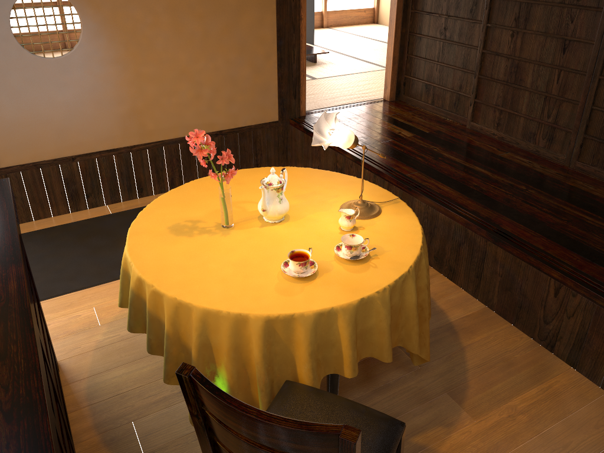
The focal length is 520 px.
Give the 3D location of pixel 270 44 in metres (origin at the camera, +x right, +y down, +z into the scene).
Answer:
(-0.25, -1.33, 4.18)

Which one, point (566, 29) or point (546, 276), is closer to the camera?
point (546, 276)

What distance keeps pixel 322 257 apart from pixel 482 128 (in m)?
2.62

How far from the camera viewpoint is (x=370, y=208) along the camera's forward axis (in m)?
2.45

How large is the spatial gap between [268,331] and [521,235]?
1.63m

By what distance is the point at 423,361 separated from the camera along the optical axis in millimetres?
2456

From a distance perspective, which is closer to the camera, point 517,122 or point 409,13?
point 517,122

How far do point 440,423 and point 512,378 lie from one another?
0.48m

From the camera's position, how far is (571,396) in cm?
237

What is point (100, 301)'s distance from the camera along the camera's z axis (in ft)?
9.76

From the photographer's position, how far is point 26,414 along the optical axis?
1.07 m

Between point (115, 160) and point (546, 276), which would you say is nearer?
point (546, 276)

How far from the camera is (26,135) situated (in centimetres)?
357

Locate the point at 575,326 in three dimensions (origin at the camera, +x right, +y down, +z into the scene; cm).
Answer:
(128, 54, 246)

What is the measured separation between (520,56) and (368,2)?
11089 mm

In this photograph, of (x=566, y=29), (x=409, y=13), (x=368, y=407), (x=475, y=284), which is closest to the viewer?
(x=368, y=407)

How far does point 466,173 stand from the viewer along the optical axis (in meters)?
3.49

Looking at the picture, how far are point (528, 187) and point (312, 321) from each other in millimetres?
2109

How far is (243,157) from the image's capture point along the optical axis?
4.47 m

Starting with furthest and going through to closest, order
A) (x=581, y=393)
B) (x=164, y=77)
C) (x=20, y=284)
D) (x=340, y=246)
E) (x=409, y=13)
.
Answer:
1. (x=409, y=13)
2. (x=164, y=77)
3. (x=581, y=393)
4. (x=340, y=246)
5. (x=20, y=284)

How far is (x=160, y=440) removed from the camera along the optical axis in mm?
2158

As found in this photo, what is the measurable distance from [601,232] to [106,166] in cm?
330

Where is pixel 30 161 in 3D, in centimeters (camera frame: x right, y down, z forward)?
(-189, -35, 365)
